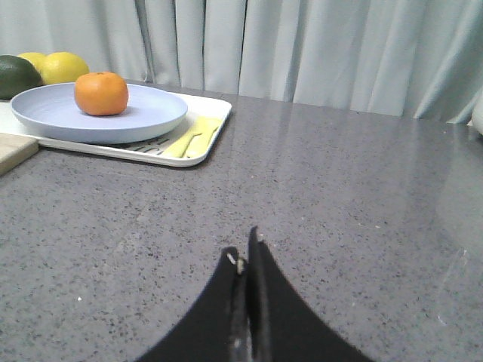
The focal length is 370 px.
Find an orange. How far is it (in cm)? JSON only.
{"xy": [101, 94], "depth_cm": 50.6}
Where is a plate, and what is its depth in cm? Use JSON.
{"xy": [47, 109], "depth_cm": 53.3}
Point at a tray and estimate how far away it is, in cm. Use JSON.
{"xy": [145, 151], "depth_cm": 45.6}
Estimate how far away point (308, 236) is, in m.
0.34
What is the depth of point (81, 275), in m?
0.27
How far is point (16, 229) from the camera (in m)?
0.31
